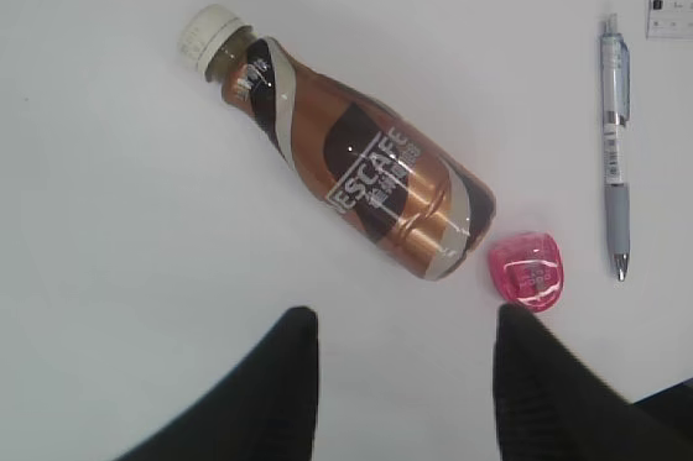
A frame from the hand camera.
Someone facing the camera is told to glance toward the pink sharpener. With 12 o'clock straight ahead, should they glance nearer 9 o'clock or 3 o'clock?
9 o'clock
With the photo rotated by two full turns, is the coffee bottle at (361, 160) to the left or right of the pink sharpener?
Left
